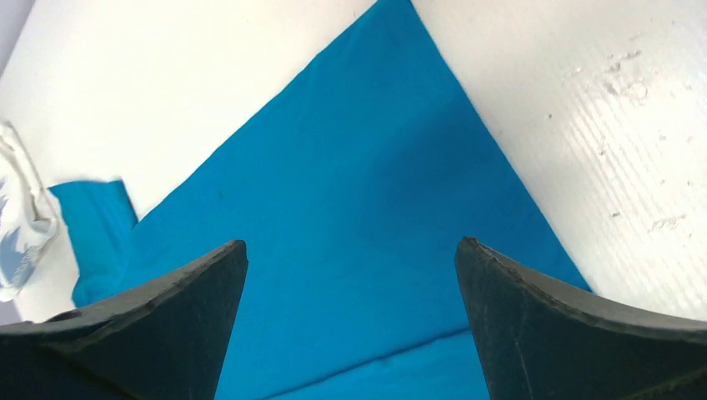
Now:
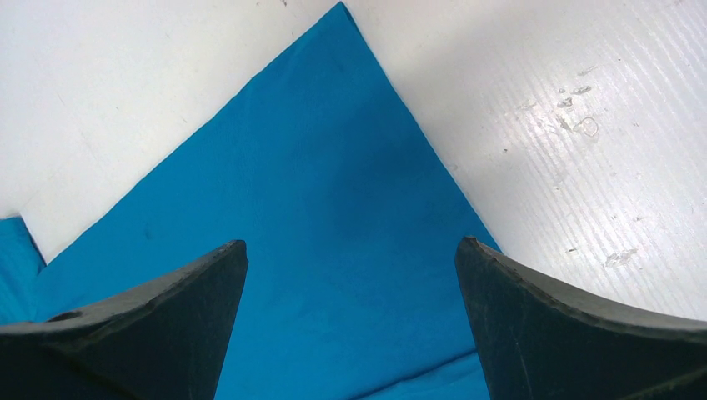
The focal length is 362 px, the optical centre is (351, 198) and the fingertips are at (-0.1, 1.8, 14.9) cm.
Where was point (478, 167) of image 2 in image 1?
[521, 133]
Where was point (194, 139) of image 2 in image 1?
[264, 111]
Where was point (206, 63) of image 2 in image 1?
[278, 43]
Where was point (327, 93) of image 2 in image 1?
[383, 67]
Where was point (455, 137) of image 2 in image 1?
[500, 105]
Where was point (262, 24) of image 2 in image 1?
[328, 7]
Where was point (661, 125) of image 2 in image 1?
out of view
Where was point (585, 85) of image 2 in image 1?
[635, 49]
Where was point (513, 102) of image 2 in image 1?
[559, 69]
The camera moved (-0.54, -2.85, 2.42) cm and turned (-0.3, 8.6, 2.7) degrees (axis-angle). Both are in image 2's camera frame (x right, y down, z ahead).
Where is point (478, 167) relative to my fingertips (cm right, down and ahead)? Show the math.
In image 1: (521, 133)
Lens distortion: small
Without the rotation = (521, 133) rotated by (0.3, -8.6, -2.7) degrees = (456, 128)
Shift in y = 128 - 167 = -39 px
Pixels from centre = 128 - 198 = -70 px
Depth = (focal length × move down - pixels from centre × move ahead) / shift = (362 × (-2.85) - (-70) × 2.42) / (-39) = (-1031.7 - (-169.4)) / (-39) = -862.3 / (-39) = 22.1 cm
Right of the camera = (x - centre x) × depth / focal length = (478 - 351) × 22.1 / 362 = 7.8 cm
Down from the camera = (y - centre y) × depth / focal length = (167 - 198) × 22.1 / 362 = -1.9 cm
From the fingertips = (right, down, depth) - fingertips = (7.8, -1.9, 22.1) - (-0.1, 1.8, 14.9) = (7.9, -3.7, 7.2) cm
Between the fingers? no
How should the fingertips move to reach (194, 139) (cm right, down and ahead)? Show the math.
In image 1: (264, 111)
Lens distortion: small
Without the rotation = (264, 111) rotated by (0.3, -8.6, -2.7) degrees = (199, 110)
Shift in y = 110 - 139 = -29 px
Pixels from centre = 110 - 198 = -88 px
Depth = (focal length × move down - pixels from centre × move ahead) / shift = (362 × (-2.85) - (-88) × 2.42) / (-29) = (-1031.7 - (-212.96)) / (-29) = -818.74 / (-29) = 28.2 cm
Right of the camera = (x - centre x) × depth / focal length = (194 - 351) × 28.2 / 362 = -12.2 cm
Down from the camera = (y - centre y) × depth / focal length = (139 - 198) × 28.2 / 362 = -4.6 cm
From the fingertips = (right, down, depth) - fingertips = (-12.2, -4.6, 28.2) - (-0.1, 1.8, 14.9) = (-12.1, -6.4, 13.3) cm
Between the fingers? no
